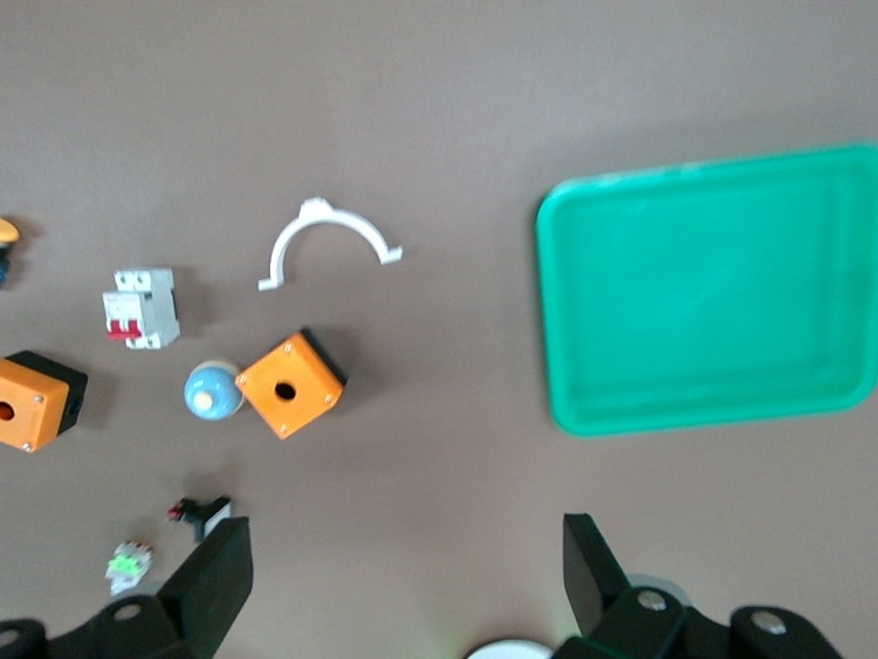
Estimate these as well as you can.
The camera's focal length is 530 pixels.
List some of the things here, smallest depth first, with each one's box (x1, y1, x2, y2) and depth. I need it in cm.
1. white circuit breaker: [103, 269, 180, 349], 50.9 cm
2. orange black box: [236, 328, 346, 439], 52.3 cm
3. white plastic arch: [258, 198, 403, 291], 52.7 cm
4. orange black box: [0, 351, 88, 453], 53.7 cm
5. green plastic tray: [536, 146, 878, 437], 55.0 cm
6. blue round button: [184, 361, 243, 420], 55.1 cm

